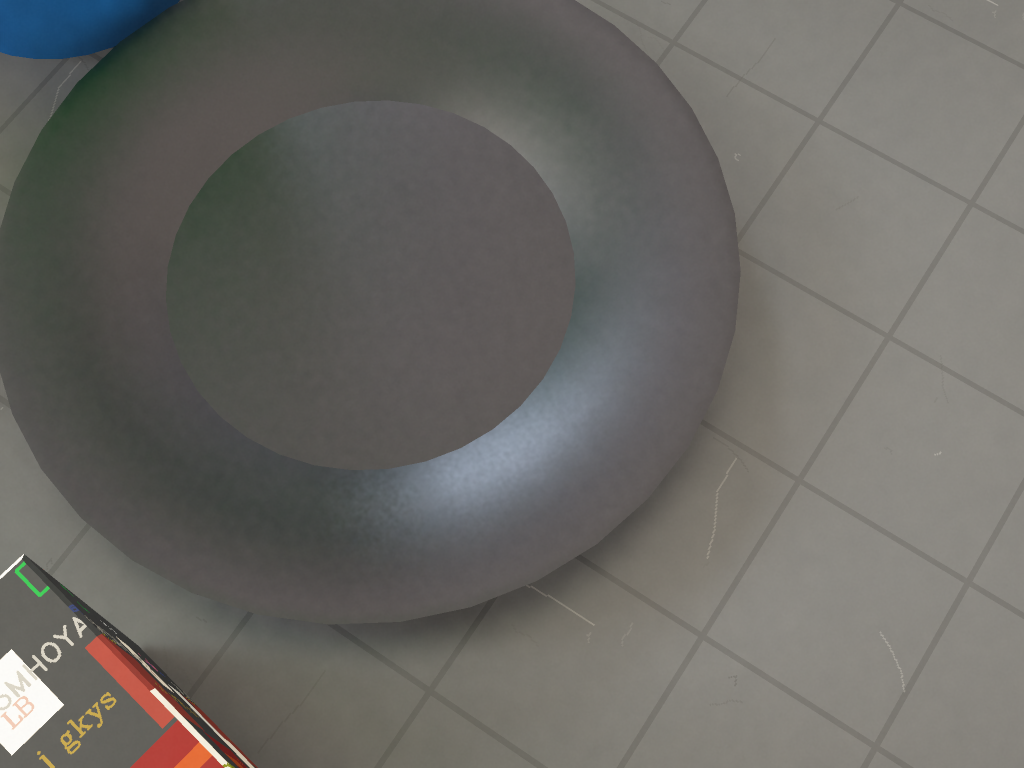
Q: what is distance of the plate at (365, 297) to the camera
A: 13.3 inches
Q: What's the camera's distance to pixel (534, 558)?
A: 12.0 inches
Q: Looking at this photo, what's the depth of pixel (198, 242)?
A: 13.6 inches
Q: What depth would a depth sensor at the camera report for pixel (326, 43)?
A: 14.1 inches
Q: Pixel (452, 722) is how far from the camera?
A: 12.1 inches
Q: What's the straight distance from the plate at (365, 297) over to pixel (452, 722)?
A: 3.9 inches
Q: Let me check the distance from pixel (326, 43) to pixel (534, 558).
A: 5.6 inches
